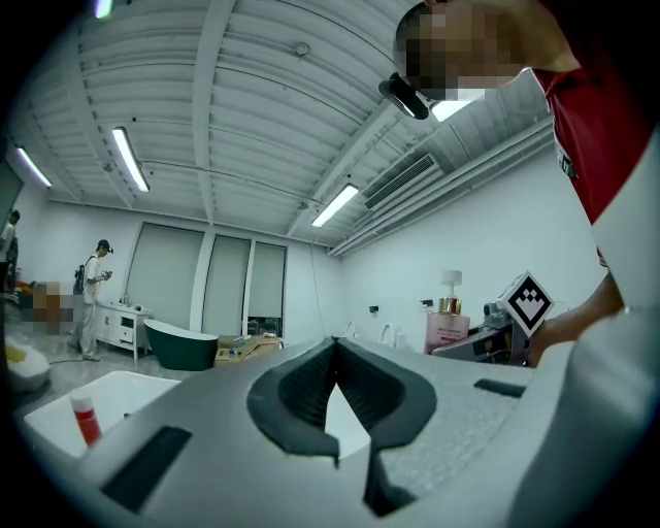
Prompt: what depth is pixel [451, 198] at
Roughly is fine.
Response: From where the picture was taken, pixel [451, 198] is about 203 cm away.

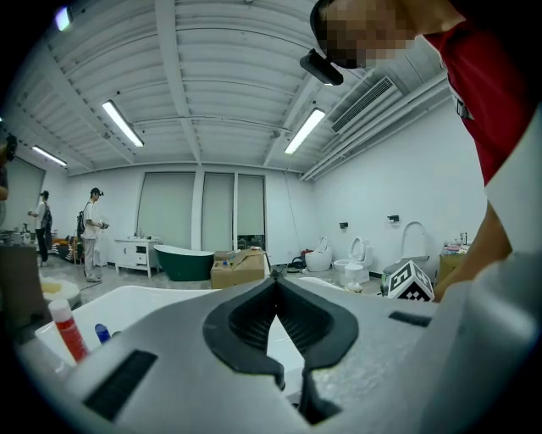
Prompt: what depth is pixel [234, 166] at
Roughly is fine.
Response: From where the picture was taken, pixel [234, 166] is about 339 cm away.

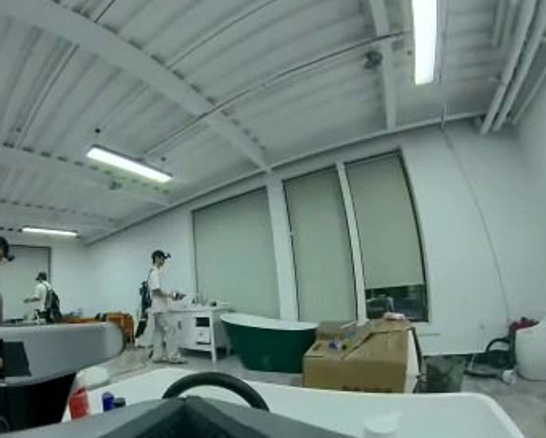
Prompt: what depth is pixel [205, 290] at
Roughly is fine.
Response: From where the picture was taken, pixel [205, 290] is about 405 cm away.

